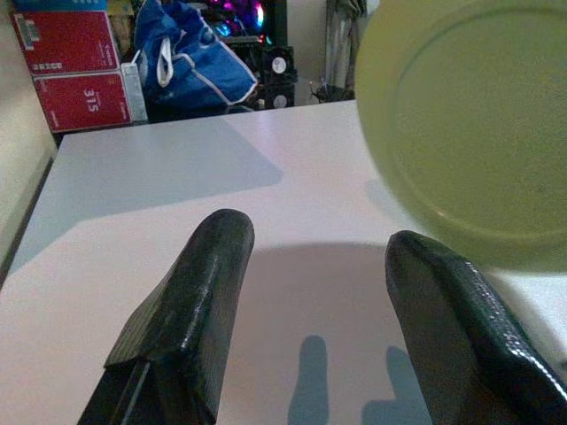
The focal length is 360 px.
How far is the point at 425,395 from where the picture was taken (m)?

0.079 metres

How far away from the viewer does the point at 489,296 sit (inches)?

2.6 inches

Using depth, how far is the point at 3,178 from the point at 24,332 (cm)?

27.9 centimetres

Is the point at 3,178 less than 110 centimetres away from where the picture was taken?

Yes

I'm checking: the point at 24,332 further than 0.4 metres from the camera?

No

